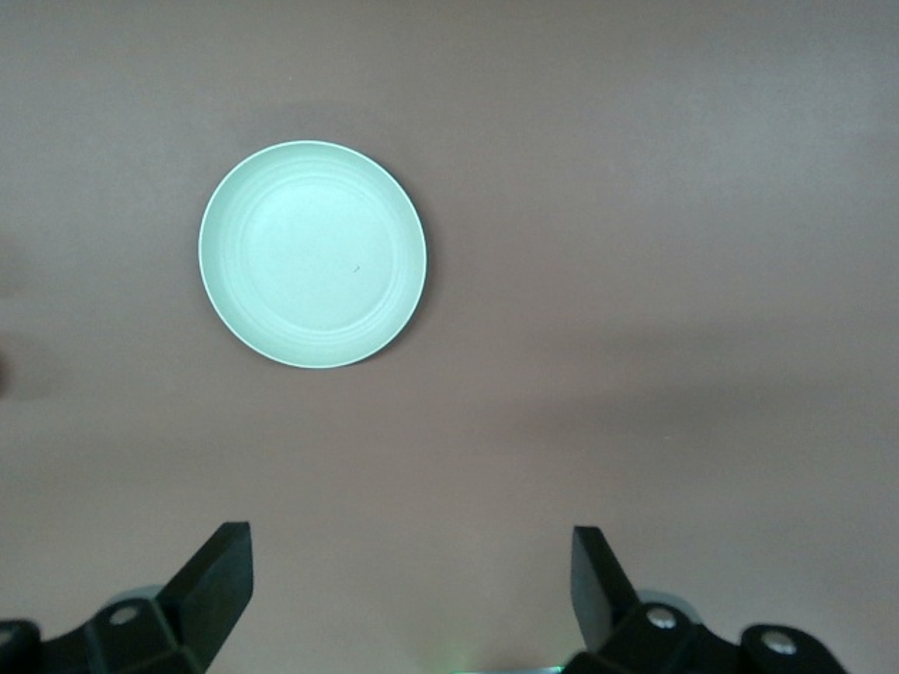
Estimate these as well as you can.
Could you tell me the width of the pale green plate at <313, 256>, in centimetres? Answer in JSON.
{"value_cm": 22.6}
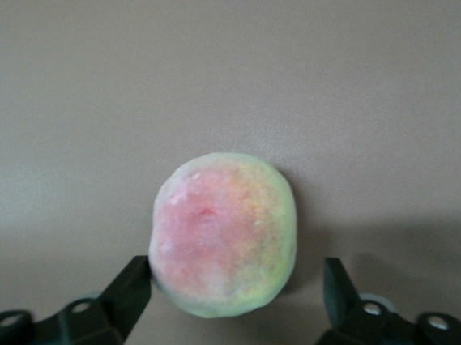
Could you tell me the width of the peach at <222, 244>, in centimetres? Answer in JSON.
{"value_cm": 6.4}
